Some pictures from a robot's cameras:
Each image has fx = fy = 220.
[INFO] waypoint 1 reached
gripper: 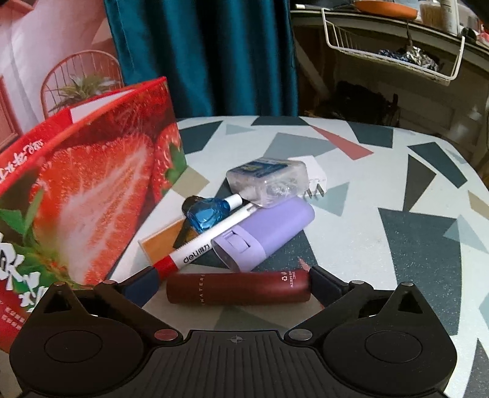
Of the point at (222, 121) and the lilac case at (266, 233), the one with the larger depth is the point at (222, 121).
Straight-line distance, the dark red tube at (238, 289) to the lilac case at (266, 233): 3 inches.
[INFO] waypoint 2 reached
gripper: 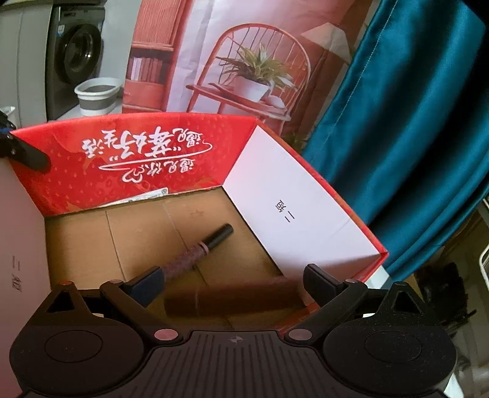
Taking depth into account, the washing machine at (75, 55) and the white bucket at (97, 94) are 18 inches apart.
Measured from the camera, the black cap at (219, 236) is 11 inches away.
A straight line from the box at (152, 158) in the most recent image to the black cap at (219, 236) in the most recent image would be 5 inches long.
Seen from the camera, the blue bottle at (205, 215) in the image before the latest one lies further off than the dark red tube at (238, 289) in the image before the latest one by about 3 inches.
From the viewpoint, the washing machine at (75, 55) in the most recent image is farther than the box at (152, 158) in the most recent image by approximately 32 inches.
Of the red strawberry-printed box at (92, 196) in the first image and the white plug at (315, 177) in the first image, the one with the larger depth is the white plug.
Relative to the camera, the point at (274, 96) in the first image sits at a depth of 23 inches.
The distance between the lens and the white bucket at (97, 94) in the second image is 46 inches.
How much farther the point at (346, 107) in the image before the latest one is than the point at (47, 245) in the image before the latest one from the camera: 24 inches.
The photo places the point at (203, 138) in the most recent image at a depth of 11 inches.
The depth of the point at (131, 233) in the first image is 9 inches.
